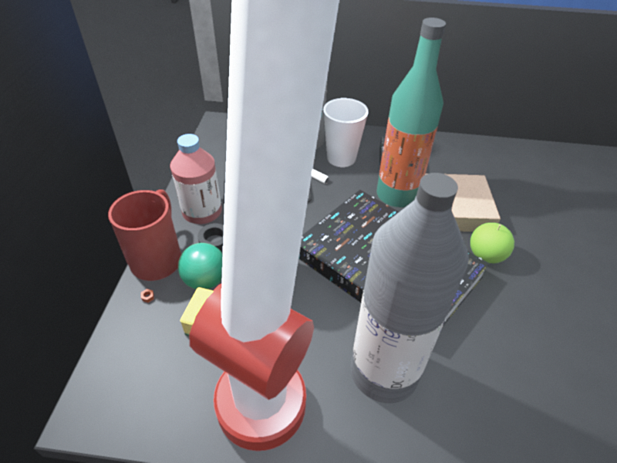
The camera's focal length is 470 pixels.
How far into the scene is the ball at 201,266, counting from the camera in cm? 63.3 centimeters
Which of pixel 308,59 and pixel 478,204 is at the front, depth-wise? pixel 308,59
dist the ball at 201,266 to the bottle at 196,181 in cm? 14.5 centimeters
